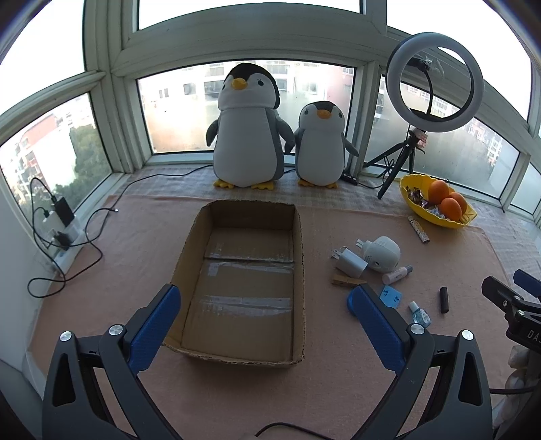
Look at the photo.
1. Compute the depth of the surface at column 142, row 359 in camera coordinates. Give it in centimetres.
6.0 centimetres.
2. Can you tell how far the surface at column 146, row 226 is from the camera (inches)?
16.3 inches.
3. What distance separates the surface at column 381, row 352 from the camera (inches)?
2.7 inches.
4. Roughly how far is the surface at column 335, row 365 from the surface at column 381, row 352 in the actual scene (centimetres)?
21.2 centimetres.
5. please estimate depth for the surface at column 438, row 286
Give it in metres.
0.297 metres.
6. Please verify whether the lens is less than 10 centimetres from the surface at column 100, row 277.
No.
